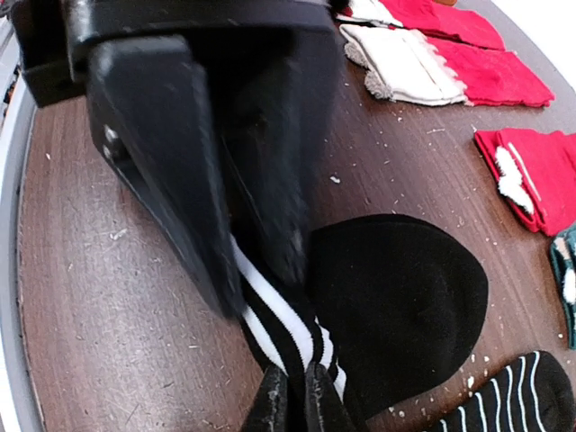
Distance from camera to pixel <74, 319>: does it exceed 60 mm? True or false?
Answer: True
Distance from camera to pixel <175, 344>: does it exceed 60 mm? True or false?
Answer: True
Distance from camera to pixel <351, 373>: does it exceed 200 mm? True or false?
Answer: False
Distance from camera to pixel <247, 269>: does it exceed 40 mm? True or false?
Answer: True
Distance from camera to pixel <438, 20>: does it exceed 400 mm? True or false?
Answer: False
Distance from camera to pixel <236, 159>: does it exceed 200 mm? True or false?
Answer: False
